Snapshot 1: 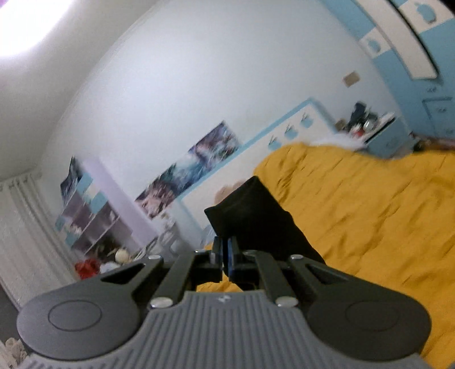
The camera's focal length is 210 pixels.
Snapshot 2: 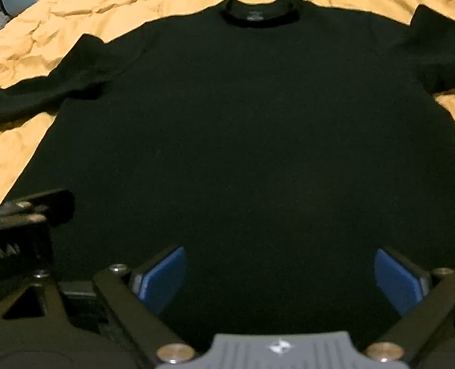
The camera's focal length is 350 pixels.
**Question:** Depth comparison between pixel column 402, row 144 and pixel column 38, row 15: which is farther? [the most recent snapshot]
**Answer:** pixel column 38, row 15

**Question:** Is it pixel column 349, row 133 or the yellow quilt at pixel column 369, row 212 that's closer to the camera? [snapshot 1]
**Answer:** the yellow quilt at pixel column 369, row 212

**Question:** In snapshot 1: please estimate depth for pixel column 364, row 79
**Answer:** 1.4 meters

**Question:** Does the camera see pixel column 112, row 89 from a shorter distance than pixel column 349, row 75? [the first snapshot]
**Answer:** no

